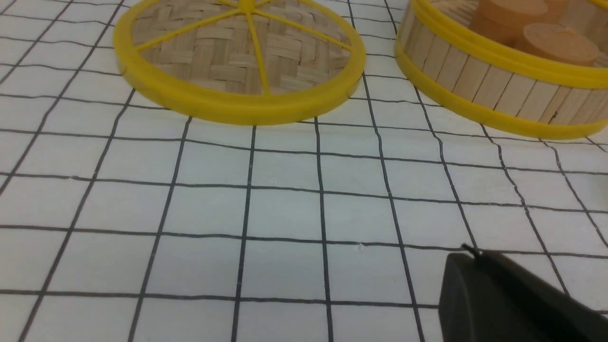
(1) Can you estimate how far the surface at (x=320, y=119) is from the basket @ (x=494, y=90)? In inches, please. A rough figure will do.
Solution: 6 inches
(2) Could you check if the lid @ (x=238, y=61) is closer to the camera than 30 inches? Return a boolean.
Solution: True
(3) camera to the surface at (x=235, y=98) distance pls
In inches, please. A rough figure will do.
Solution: 13 inches
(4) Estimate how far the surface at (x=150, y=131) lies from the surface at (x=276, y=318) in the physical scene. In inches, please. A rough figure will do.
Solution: 7 inches
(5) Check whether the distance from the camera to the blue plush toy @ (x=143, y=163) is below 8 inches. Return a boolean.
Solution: No blue plush toy in view
